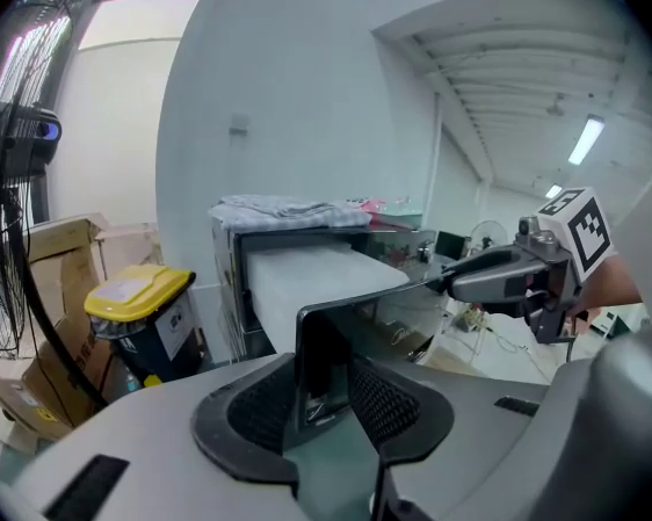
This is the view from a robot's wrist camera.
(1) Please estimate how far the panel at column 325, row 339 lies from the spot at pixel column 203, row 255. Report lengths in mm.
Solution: 929 mm
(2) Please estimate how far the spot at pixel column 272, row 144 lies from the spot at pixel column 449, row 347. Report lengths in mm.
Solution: 2310 mm
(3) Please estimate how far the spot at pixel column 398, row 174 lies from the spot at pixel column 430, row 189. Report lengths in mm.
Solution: 702 mm
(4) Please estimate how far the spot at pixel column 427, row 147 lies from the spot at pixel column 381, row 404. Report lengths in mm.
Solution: 2341 mm
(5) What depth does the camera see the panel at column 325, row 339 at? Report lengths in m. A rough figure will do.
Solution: Close to 0.09 m.
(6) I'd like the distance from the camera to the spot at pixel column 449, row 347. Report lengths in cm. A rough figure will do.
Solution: I'd estimate 153 cm.
